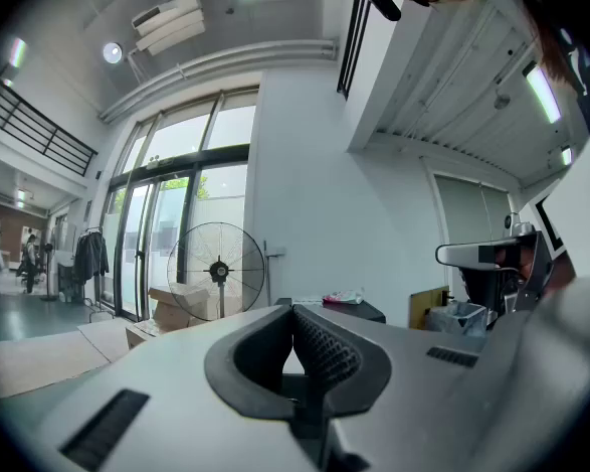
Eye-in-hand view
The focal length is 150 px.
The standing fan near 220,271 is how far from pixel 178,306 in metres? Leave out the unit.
0.69
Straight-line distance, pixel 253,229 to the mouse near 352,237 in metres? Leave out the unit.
not visible
